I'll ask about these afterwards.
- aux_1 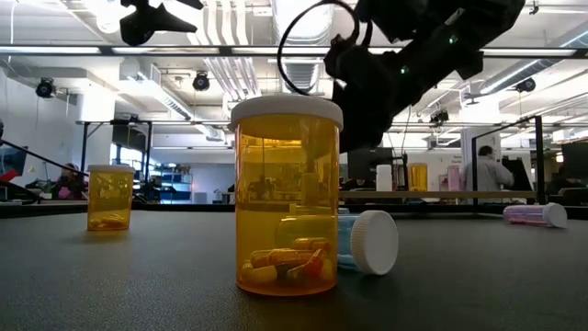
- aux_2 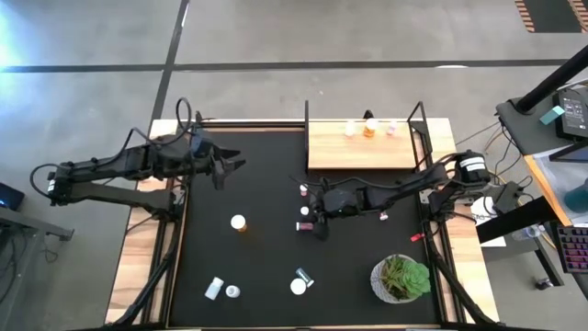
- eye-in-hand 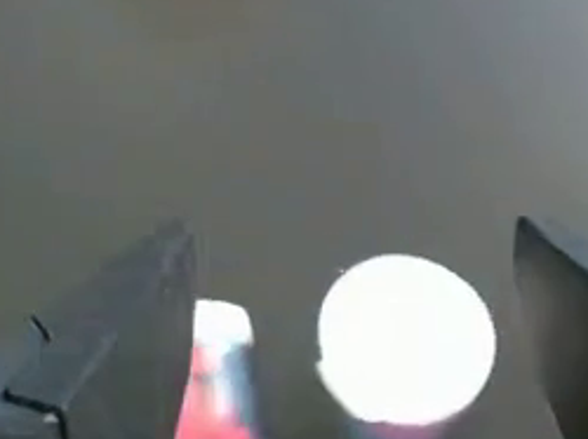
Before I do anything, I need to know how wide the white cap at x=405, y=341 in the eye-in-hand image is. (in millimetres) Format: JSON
{"answer_mm": 28}
